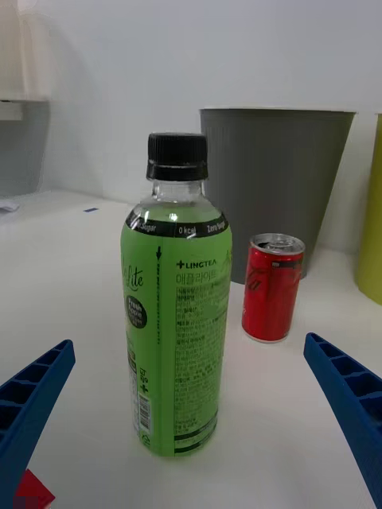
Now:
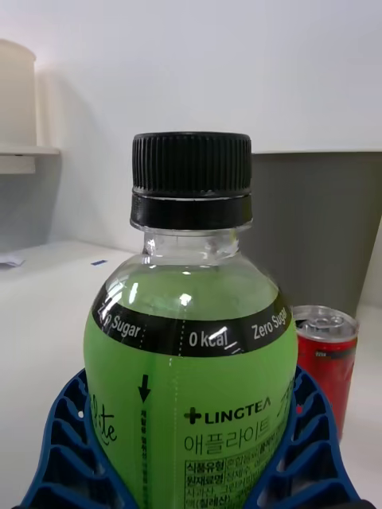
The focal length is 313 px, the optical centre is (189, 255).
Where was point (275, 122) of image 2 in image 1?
[258, 80]
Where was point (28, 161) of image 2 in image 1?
[15, 108]
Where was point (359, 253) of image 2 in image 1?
[317, 198]
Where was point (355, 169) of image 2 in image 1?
[315, 127]
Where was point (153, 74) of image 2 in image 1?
[144, 24]
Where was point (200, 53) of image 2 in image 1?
[191, 6]
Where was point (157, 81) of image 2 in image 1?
[148, 32]
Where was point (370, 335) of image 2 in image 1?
[324, 269]
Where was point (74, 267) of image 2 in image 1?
[68, 213]
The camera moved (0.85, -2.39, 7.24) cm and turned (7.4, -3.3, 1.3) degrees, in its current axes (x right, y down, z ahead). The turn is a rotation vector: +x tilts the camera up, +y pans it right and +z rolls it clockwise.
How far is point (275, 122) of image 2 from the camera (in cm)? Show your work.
In image 1: (258, 80)
Lens distortion: small
With the camera's turn undone = (258, 80) rotated by (-7.4, 3.3, -1.3) degrees = (269, 126)
Disparity in x = 269 − 275 = -6 px, too small to triangulate
Estimated depth ≈ 50.3 cm
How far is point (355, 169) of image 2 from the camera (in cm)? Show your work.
In image 1: (315, 127)
Lens distortion: small
With the camera's turn undone = (315, 127) rotated by (-7.4, 3.3, -1.3) degrees = (328, 167)
Disparity in x = 328 − 355 = -27 px
Pixels from centre = 328 − 189 = 139 px
Depth = (focal length × move right − pixels from centre × move ahead) ÷ disparity = (313 × 0.85 − 139 × 7.24) ÷ (-27) = (266.05 − 1006.36) ÷ (-27) = -740.31 ÷ (-27) = 27.4 cm
